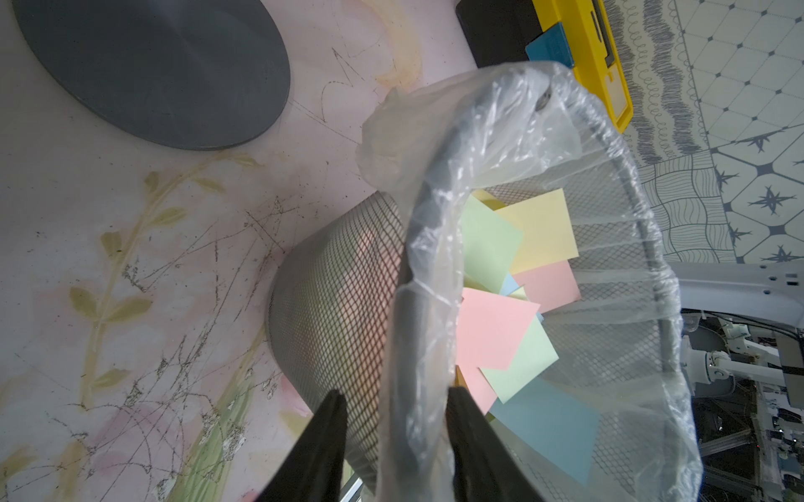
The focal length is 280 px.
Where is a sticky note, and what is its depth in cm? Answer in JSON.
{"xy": [540, 215], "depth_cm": 20.6}
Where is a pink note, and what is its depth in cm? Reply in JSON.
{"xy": [551, 286], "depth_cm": 23.3}
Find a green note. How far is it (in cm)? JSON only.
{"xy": [492, 237], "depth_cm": 19.7}
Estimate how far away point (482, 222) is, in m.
0.196
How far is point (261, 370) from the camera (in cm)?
28.1
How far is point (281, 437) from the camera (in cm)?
28.6
